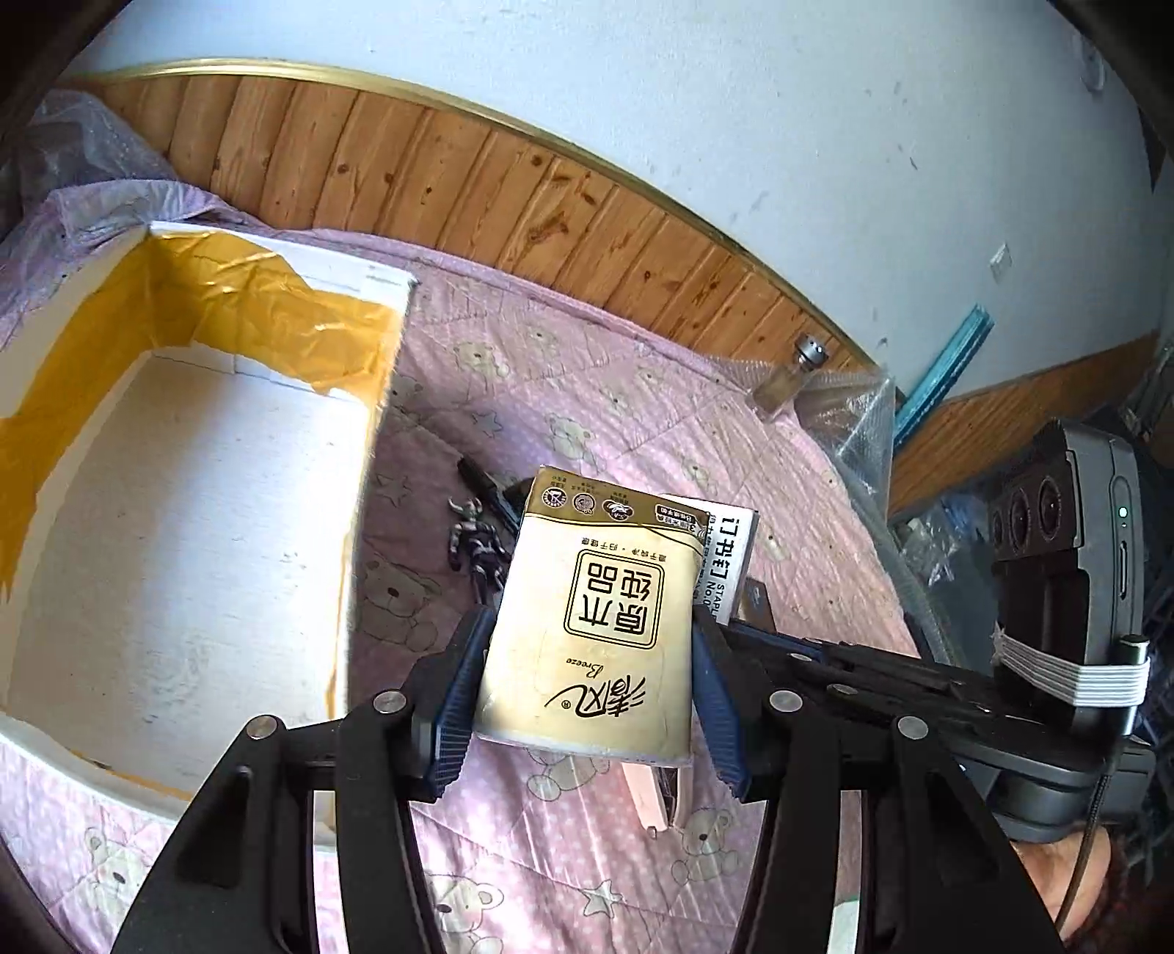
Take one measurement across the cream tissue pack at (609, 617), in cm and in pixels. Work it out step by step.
Actual size ≈ 4.6 cm
Edge pixels: (502, 601), (691, 630)
Size in the image = sqrt((691 - 502)^2 + (630 - 601)^2) = 191 px
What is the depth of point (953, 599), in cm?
134.8
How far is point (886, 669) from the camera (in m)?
0.131
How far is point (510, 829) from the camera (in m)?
0.190
